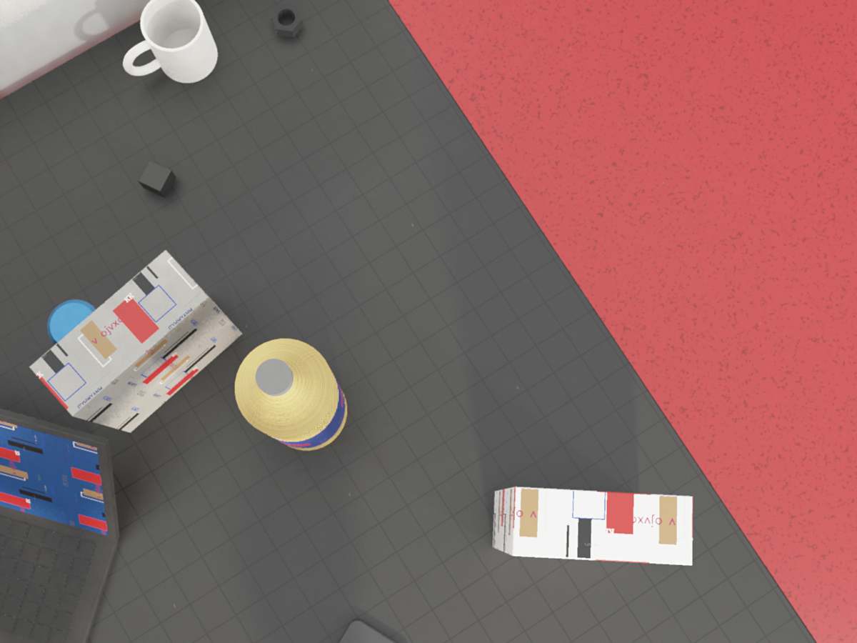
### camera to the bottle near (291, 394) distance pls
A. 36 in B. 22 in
A

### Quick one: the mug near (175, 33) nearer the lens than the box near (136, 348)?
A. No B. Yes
A

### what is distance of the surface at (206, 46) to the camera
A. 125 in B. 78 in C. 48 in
C

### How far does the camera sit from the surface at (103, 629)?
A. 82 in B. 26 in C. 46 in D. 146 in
C

